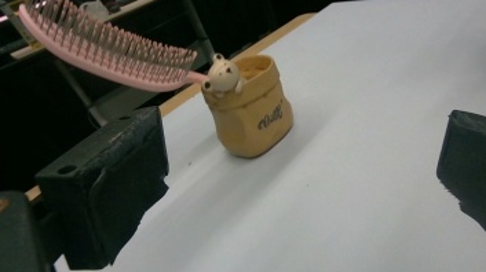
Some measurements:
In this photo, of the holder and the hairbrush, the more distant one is the holder.
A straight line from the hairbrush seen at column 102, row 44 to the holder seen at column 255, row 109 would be 13.1cm long.
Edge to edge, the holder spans 7.1cm.
